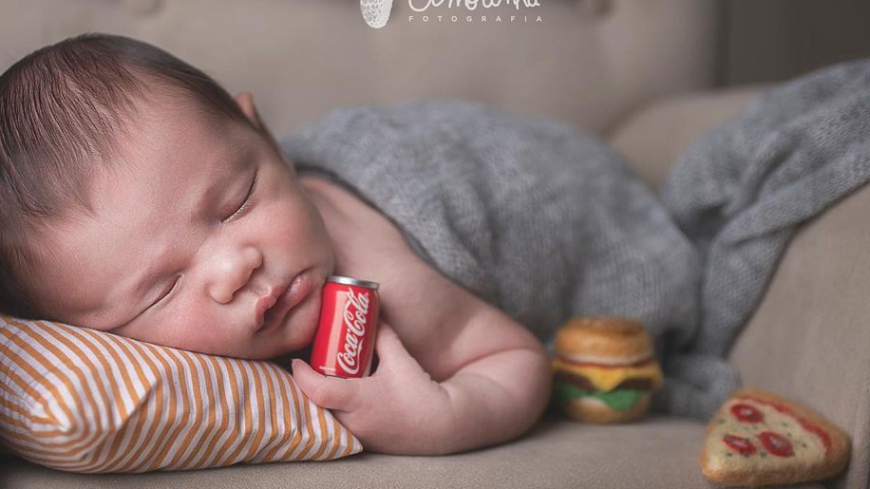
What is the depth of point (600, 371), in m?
0.533
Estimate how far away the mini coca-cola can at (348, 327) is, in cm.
47.7
